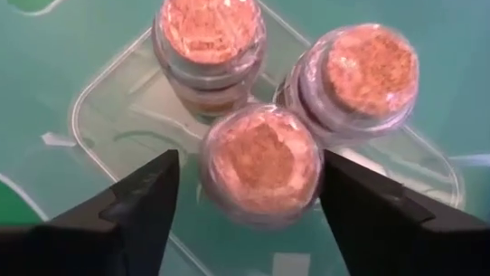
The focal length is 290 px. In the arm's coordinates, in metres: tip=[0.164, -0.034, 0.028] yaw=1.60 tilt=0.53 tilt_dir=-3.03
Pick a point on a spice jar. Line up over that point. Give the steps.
Spice jar: at (262, 158)
Spot straight below the gripper: (252, 161)
Gap right in the picture ≈ 0.002 m
Gap up in the picture ≈ 0.000 m
Picture right, in the arm's axes = (cos(yaw), sin(yaw)) = (cos(1.60), sin(1.60)) = (-0.029, 1.000)
Picture up, in the arm's axes = (-sin(yaw), cos(yaw)) = (-1.000, -0.029)
Move = gap right · picture right + gap up · picture up = 0.002 · (-0.029, 1.000) + 0.000 · (-1.000, -0.029) = (0.000, 0.002) m
Goal = tip + move = (0.164, -0.034) + (0.000, 0.002) = (0.164, -0.032) m
Distance to move = √(0.000² + 0.002²) = 0.002 m
Lined up before moving (within 0.02 m)? 0.002 < 0.02, so yes
